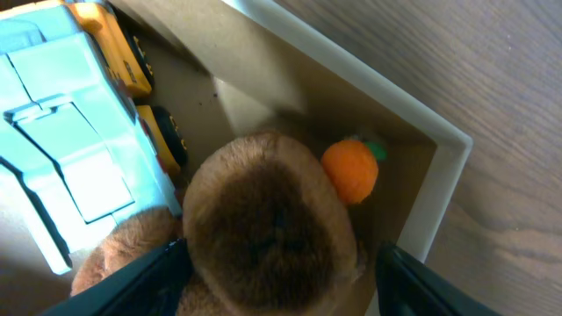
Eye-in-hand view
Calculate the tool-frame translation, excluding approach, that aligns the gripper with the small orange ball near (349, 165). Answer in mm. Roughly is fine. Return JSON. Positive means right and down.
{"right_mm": 26, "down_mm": -26}
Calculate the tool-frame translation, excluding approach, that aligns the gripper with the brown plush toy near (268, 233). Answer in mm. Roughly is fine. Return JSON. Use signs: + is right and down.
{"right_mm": -3, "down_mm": -16}
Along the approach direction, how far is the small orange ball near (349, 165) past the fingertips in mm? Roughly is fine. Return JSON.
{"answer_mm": 21}
